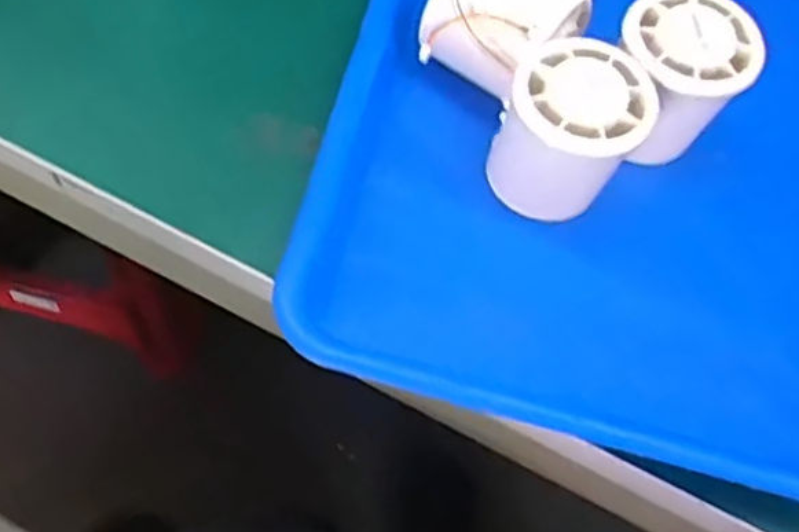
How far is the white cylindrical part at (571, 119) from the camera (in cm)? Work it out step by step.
Opposite edges: (623, 51), (501, 204)
Real size ≈ 8.5 cm
Size in pixels = sqrt((623 - 501)^2 + (204 - 51)^2) = 196 px
Focal length ≈ 800 px
Distance from the camera = focal length * real size / size in pixels = 800 * 8.5 / 196 = 34.7 cm
